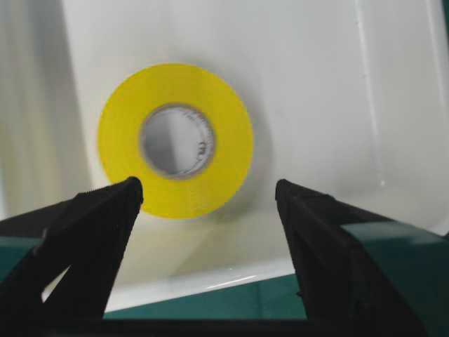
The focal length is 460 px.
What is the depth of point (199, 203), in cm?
21.8
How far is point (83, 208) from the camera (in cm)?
11.3
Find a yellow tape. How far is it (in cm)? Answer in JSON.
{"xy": [175, 140], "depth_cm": 23.4}
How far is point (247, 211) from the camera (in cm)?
24.4
